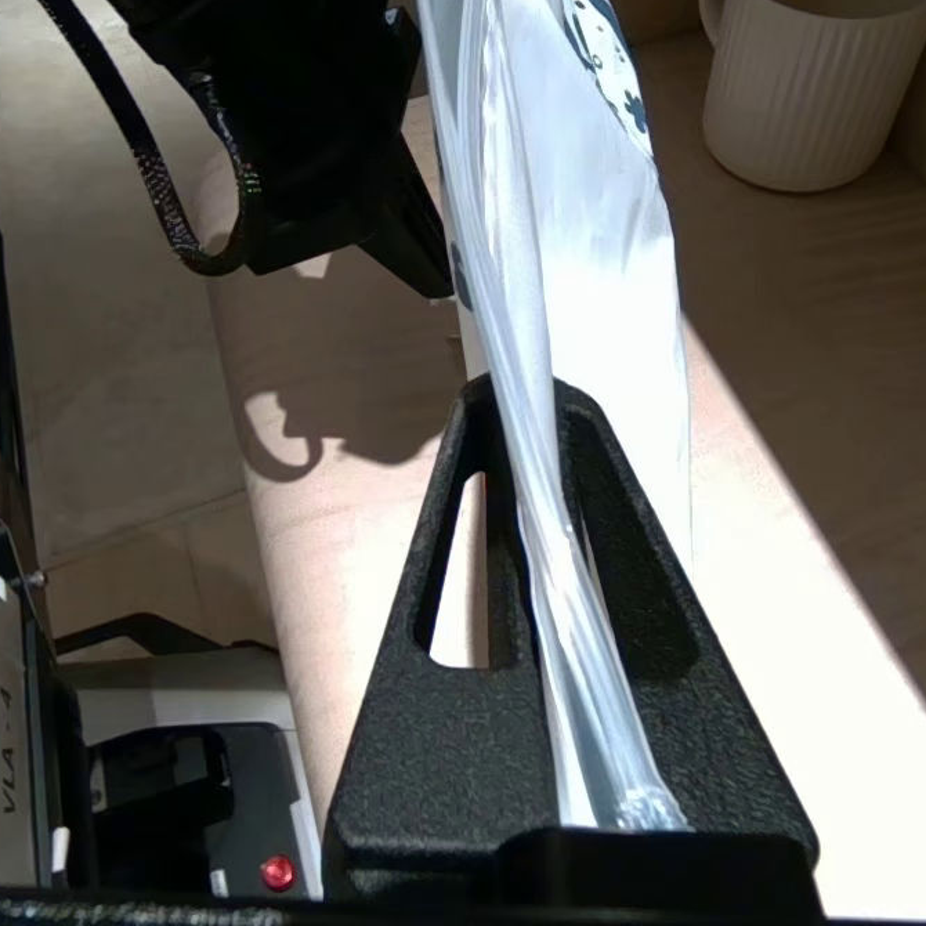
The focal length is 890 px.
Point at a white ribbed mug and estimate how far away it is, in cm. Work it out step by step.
Location: (810, 57)
Endpoints: (712, 62), (918, 62)
Apparent size = 918 - 712 = 206 px
Actual size ≈ 8.8 cm
Distance from the camera = focal length × actual size / apparent size = 890 × 8.8 / 206 = 38.0 cm
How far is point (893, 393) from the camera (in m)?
0.370
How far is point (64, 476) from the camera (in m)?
1.312
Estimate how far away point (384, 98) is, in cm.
29.1
